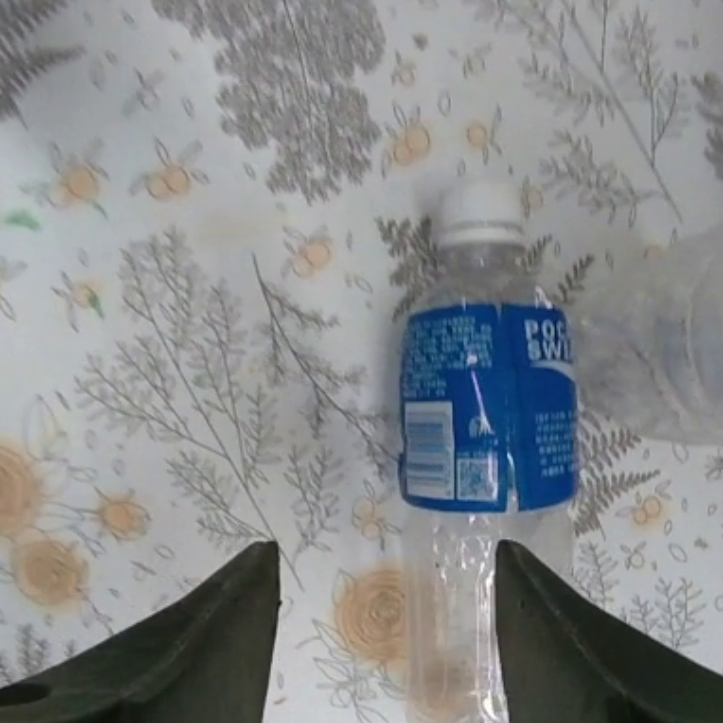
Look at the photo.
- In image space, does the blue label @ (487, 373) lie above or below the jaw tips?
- In the image, the blue label @ (487, 373) is above the jaw tips.
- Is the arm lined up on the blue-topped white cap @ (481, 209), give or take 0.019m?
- no
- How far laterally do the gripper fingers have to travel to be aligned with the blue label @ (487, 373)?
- Maybe 0.031m to the right.
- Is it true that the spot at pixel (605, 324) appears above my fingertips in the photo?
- Yes.
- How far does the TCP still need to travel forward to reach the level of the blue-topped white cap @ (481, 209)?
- That'd be 0.176m.
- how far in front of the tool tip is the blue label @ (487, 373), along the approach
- Looks like 0.095m.
